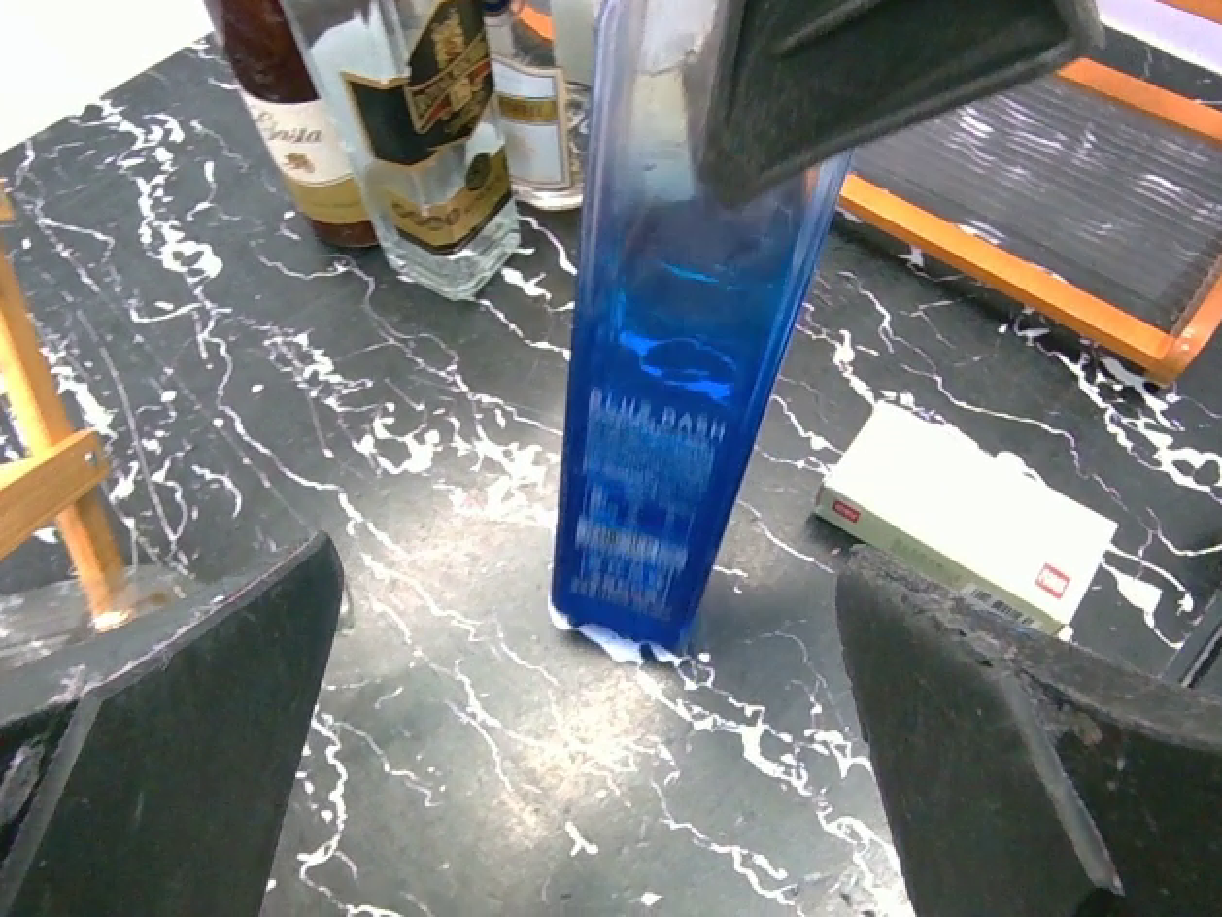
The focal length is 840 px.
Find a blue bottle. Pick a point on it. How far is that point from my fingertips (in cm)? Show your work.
Where the fingertips would meet: at (581, 559), depth: about 14.9 cm
Blue bottle: at (698, 267), depth: about 21.2 cm
Ahead = object depth - fingertip depth = 21.2 - 14.9 = 6.3 cm
Right of the fingertips: about 2.9 cm
Down from the fingertips: about -6.6 cm
Distance = sqrt(ahead^2 + right^2 + down^2) = sqrt(6.3^2 + 2.9^2 + (-6.6)^2) = 9.6 cm
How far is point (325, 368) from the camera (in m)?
0.455
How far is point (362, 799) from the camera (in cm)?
34.9
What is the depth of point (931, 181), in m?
0.488
